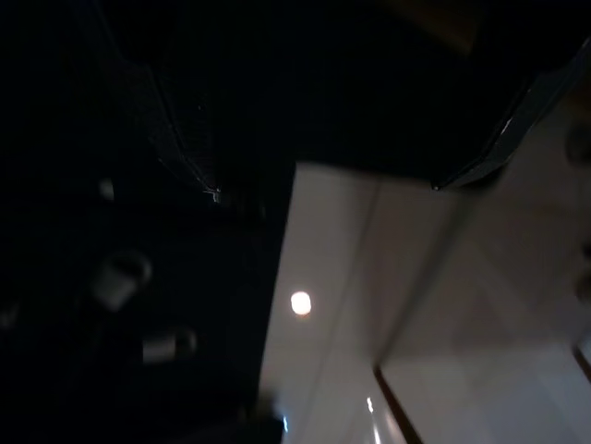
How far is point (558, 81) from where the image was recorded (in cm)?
6.7

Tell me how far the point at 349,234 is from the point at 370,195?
4.53 inches

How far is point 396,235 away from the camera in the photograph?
92.8cm

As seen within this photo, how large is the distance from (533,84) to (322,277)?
0.943 metres

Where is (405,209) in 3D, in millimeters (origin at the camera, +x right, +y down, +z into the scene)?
(272, -46, 892)

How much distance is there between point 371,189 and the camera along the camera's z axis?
865 mm

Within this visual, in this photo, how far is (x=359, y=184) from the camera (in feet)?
2.817

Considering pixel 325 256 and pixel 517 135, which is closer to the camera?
pixel 517 135

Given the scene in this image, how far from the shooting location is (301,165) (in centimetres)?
83.4

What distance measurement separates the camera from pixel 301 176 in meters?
0.848

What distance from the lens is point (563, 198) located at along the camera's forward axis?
88.6 cm

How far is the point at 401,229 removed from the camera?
36.22 inches

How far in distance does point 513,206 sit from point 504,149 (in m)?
0.951

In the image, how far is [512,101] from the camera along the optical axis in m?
0.075

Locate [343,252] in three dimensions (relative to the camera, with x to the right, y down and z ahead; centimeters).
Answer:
(12.6, 6.1, 95.3)

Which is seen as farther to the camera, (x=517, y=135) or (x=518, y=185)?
(x=518, y=185)

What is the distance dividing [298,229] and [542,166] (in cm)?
59.8

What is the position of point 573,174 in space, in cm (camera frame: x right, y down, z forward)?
(66.9, -12.9, 86.1)

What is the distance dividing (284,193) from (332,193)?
114 millimetres

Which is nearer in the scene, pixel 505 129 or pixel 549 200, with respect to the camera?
pixel 505 129
